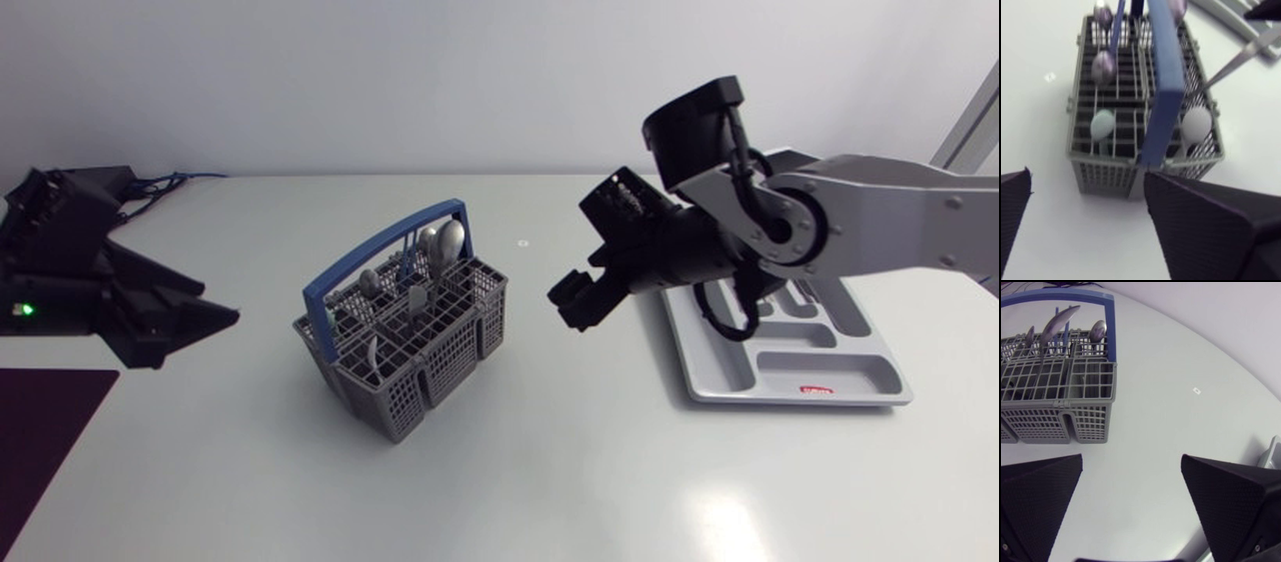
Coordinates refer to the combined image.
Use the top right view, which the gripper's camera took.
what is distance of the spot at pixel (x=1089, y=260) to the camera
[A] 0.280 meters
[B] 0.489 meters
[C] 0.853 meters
[A]

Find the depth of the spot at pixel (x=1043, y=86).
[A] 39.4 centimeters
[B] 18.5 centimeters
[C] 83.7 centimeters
[A]

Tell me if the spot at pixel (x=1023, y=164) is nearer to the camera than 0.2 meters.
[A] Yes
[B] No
[B]

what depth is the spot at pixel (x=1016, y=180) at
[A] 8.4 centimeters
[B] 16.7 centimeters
[A]

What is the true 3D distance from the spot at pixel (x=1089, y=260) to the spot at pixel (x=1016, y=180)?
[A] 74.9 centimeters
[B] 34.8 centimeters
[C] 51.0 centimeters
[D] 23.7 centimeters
[D]

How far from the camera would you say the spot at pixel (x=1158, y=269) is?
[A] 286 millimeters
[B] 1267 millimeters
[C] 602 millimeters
[A]

